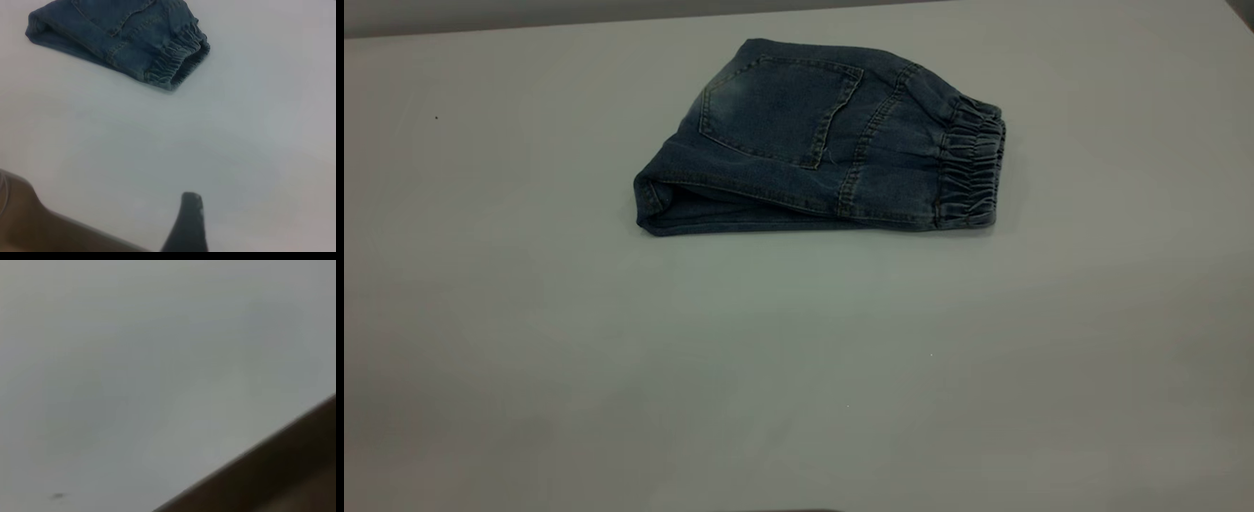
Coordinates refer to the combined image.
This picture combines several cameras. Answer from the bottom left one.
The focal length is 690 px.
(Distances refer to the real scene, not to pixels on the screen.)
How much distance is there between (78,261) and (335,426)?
816mm

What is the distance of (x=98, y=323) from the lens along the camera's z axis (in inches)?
15.44

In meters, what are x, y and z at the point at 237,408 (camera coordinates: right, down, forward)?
(0.038, 0.012, 0.375)

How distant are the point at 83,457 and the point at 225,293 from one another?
0.401ft

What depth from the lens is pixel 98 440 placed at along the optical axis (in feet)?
1.22

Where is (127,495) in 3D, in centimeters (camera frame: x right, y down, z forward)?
(-2.1, 5.7, 36.2)

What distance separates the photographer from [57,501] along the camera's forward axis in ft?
1.19

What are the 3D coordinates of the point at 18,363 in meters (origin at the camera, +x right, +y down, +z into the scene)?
(-0.082, -0.012, 0.386)

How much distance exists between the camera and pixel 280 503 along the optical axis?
109.9 centimetres

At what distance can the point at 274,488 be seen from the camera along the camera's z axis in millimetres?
1106

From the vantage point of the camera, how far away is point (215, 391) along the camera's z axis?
1.243 ft

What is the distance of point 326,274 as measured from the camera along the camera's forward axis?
0.40 m

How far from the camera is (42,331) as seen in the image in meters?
0.39

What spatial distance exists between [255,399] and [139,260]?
0.10 metres

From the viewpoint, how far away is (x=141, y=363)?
15.14 inches

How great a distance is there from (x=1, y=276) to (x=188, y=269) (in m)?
0.11

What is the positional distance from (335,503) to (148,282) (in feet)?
2.61
